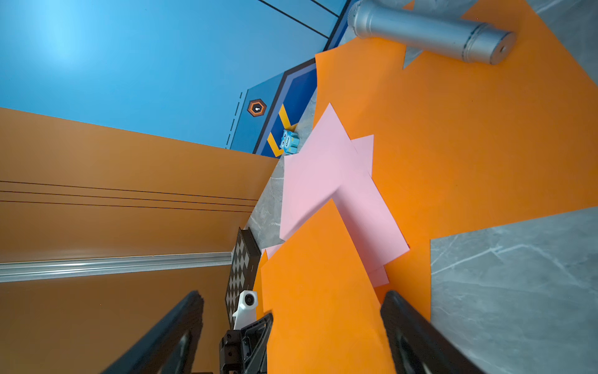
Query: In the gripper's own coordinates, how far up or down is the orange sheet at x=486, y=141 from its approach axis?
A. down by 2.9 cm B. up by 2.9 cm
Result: B
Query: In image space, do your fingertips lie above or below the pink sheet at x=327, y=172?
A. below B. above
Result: A
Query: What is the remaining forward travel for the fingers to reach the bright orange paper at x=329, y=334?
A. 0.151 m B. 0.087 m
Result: B
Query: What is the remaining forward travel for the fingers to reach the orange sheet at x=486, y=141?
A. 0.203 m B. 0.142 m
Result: B
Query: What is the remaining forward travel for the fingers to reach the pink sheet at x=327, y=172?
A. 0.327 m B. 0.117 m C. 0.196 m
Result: A
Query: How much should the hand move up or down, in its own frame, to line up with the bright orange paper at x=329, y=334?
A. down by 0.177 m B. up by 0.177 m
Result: A
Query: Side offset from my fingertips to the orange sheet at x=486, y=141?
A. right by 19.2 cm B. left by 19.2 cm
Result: A
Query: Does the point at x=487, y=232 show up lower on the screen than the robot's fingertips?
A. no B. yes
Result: A
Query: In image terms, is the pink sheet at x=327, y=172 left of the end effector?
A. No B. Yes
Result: A
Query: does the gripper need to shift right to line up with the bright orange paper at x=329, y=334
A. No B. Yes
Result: B
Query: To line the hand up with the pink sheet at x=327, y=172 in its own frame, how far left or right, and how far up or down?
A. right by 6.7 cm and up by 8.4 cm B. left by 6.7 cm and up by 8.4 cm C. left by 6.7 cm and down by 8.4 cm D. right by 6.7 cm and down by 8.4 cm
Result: D
